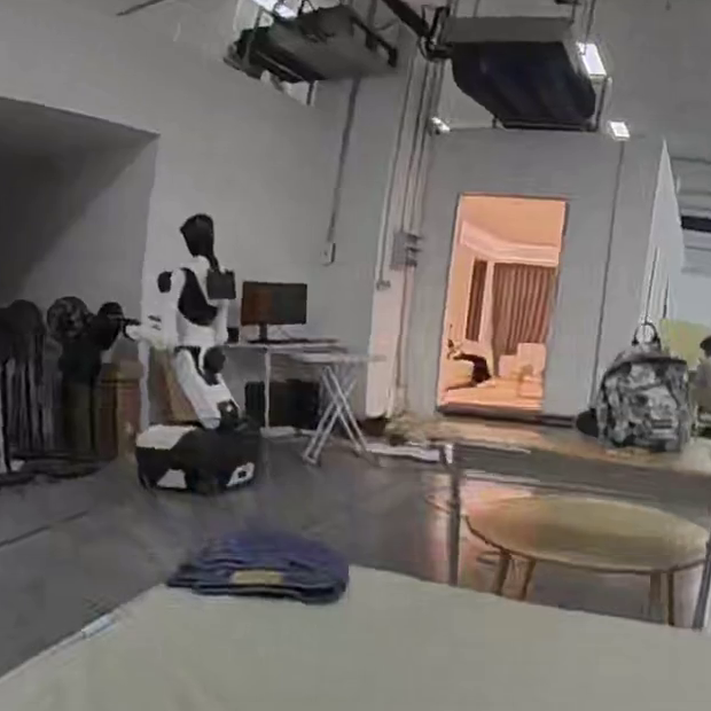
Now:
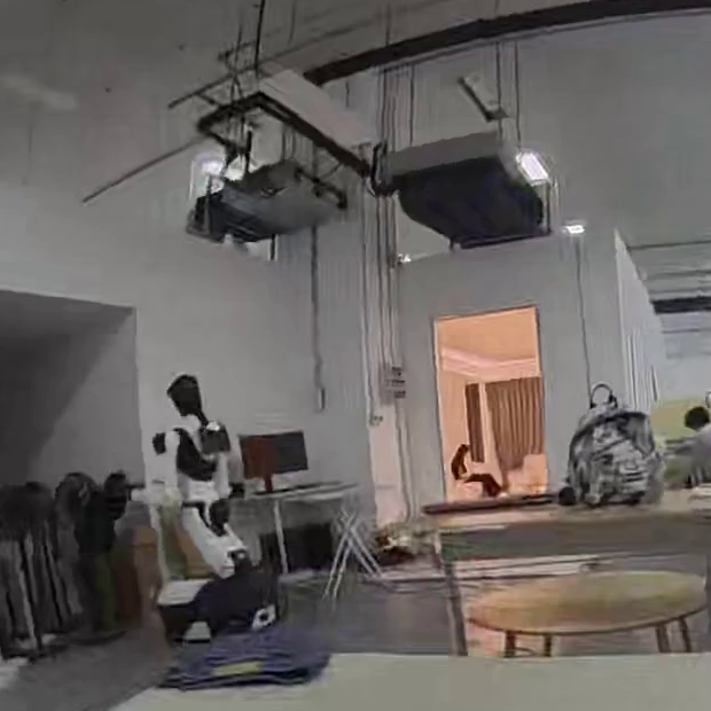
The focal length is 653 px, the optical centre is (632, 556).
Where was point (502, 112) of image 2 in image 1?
[575, 0]
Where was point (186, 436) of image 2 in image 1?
[192, 277]
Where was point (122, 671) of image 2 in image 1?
[90, 509]
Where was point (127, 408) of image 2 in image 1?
[134, 237]
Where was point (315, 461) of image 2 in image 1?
[314, 316]
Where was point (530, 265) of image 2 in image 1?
[569, 157]
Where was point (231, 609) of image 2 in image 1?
[211, 463]
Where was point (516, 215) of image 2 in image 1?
[567, 105]
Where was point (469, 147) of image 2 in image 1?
[535, 29]
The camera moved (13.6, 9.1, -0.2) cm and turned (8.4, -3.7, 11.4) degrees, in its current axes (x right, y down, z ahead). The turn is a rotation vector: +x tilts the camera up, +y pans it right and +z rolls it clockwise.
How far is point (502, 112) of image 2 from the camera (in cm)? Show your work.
Same point in image 1: (575, 0)
Lens distortion: too large to triangulate
Estimated depth ≈ 662.6 cm
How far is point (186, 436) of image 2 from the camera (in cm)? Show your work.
Same point in image 1: (192, 277)
Lens distortion: too large to triangulate
Estimated depth ≈ 309.7 cm
